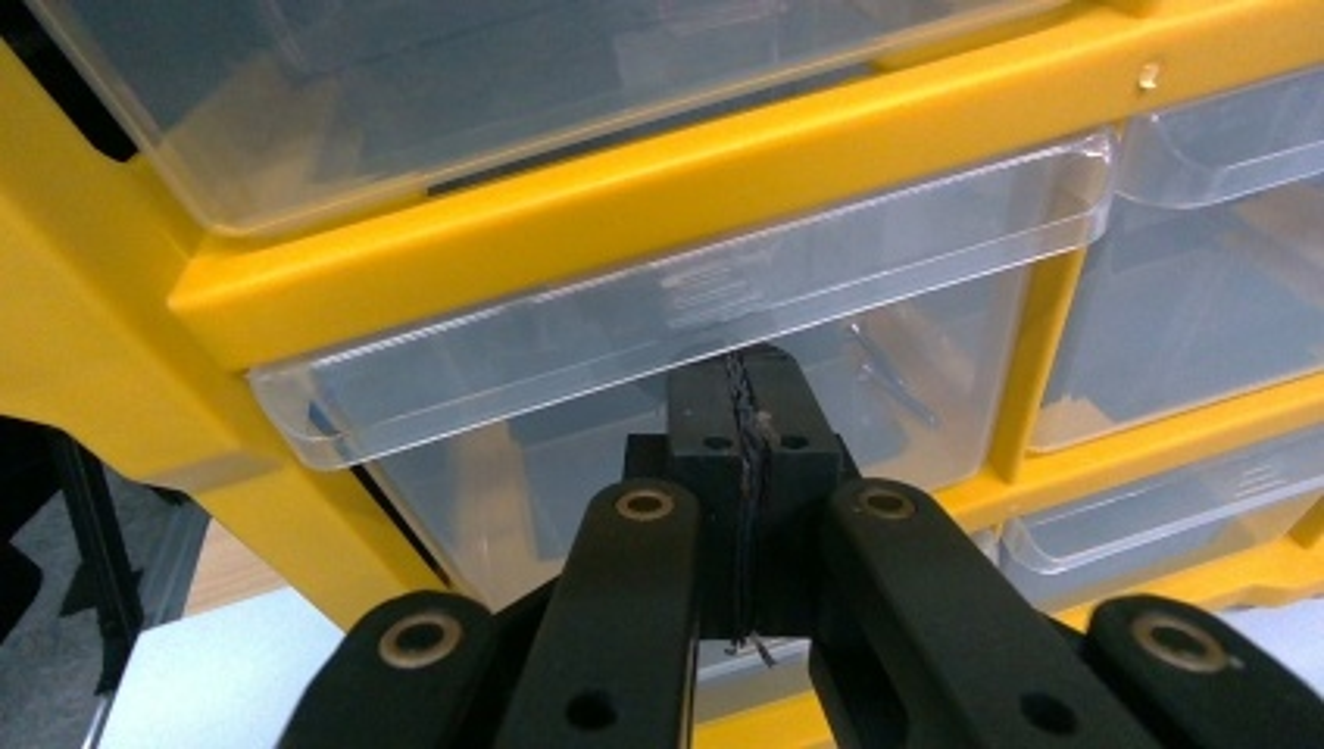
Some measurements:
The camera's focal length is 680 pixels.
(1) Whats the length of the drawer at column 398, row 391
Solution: ~11.4 centimeters.
